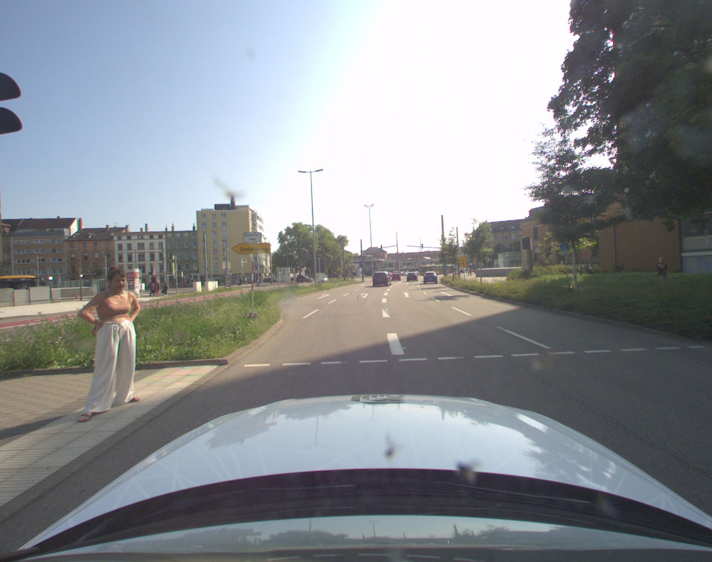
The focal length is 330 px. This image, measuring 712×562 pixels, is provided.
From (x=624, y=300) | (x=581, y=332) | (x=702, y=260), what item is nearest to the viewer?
(x=581, y=332)

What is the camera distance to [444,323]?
9.74m

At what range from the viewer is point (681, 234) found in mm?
23215

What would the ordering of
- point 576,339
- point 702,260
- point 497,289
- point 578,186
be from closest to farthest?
point 576,339 → point 578,186 → point 497,289 → point 702,260

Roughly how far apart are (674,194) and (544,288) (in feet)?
24.5

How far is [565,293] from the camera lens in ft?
39.7

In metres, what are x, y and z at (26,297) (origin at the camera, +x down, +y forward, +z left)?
(1.24, 27.78, 26.50)

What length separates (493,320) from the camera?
32.3 ft

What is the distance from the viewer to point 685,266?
23.2 meters

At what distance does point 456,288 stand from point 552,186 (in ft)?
59.4

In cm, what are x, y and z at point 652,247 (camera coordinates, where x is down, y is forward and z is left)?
(-272, 2516, -2413)

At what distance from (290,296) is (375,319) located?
11.4 m

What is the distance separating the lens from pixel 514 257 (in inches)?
2360

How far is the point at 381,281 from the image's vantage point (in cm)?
3716

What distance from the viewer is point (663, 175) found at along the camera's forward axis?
12.2 metres

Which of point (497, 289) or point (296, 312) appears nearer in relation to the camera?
point (296, 312)

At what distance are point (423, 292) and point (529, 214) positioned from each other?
13603 millimetres

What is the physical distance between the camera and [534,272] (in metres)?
29.6

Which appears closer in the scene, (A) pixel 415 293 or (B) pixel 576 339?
(B) pixel 576 339

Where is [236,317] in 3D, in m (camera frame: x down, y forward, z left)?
(0.91, 8.66, 3.08)

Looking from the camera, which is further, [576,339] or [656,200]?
[656,200]

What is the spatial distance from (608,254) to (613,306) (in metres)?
25.9

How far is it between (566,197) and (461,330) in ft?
20.5
